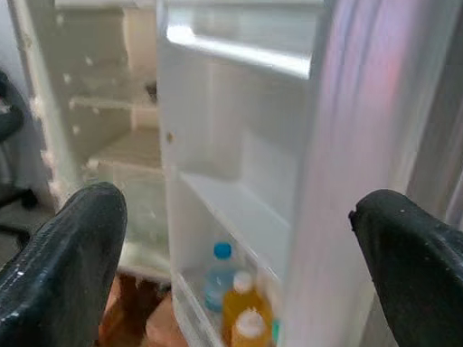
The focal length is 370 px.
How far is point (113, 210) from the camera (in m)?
0.092
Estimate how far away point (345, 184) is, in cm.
26.1
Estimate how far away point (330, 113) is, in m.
0.234
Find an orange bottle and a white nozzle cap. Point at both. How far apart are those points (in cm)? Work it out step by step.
Orange bottle: at (243, 296), depth: about 54.0 cm
White nozzle cap: at (251, 326), depth: about 50.7 cm
Gap in the image plane: about 3.3 cm
Depth gap = 54.0 - 50.7 = 3.3 cm
Distance = sqrt(gap in the image plane^2 + depth gap^2) = sqrt(3.3^2 + 3.3^2) = 4.7 cm
